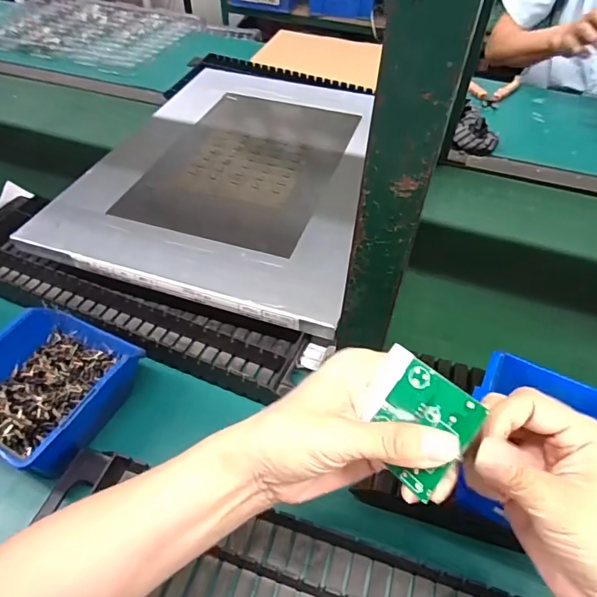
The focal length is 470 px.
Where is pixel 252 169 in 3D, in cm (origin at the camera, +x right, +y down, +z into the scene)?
(-6.0, -16.6, 60.4)

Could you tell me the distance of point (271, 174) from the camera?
0.598 m

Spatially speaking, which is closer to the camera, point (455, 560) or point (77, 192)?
point (455, 560)

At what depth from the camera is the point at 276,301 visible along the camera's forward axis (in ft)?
1.472

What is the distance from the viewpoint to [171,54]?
99.1 cm

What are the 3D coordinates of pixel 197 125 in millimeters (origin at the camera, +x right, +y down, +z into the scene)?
(-145, -249, 675)

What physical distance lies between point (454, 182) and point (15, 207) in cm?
60.7

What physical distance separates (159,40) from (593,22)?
2.739ft

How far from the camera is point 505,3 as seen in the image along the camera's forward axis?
1.124m

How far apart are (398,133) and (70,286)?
0.406 metres

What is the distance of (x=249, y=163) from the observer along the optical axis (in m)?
0.616

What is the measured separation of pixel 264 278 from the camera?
47.2 cm

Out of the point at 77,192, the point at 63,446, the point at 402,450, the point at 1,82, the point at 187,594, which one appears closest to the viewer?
the point at 402,450

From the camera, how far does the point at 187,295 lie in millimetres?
464

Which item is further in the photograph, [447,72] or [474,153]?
[474,153]

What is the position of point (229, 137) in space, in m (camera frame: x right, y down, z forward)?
(-0.097, -0.226, 0.658)

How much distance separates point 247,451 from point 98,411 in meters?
0.218

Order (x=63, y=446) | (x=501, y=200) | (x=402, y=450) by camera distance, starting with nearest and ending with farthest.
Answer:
(x=402, y=450) → (x=63, y=446) → (x=501, y=200)

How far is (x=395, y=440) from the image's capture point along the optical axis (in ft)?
0.693

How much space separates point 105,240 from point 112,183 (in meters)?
0.107

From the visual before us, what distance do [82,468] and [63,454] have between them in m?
0.020

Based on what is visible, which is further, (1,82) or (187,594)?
(1,82)

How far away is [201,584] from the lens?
1.104ft
